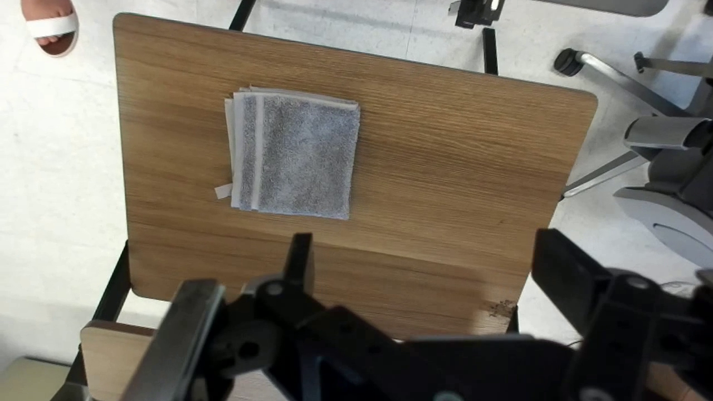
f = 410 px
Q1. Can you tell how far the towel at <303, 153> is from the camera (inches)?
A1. Roughly 20.8 inches.

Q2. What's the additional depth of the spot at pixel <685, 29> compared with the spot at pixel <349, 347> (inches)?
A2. Roughly 38.6 inches.

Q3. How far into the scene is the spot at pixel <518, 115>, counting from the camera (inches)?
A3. Roughly 20.7 inches.

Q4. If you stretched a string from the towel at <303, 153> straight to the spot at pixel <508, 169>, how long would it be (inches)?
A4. Roughly 10.9 inches.

